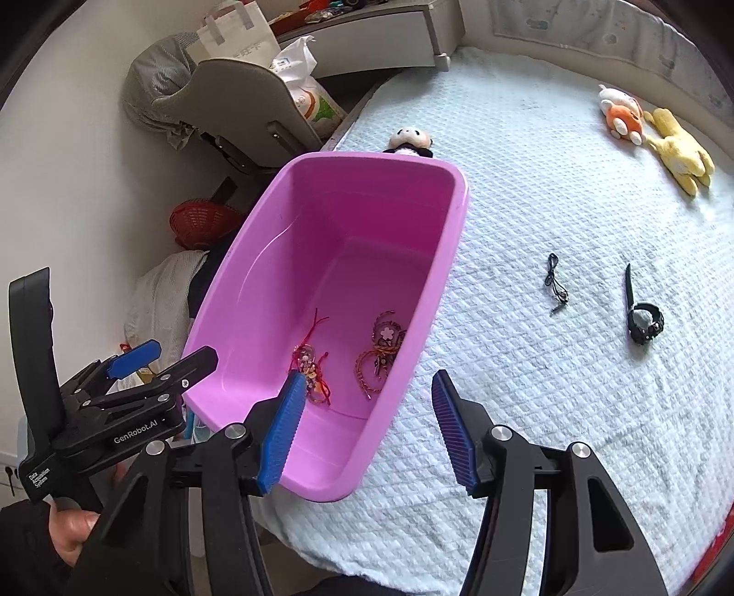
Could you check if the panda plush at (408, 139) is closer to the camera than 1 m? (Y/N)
Y
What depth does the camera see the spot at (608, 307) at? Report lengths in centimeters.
31.6 cm
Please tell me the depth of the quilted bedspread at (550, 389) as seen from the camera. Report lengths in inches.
12.6 in
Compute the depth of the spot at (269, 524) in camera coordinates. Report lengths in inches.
14.1 in
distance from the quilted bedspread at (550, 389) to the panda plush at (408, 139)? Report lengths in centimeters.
50.0 cm
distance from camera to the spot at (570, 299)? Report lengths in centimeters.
34.8 cm
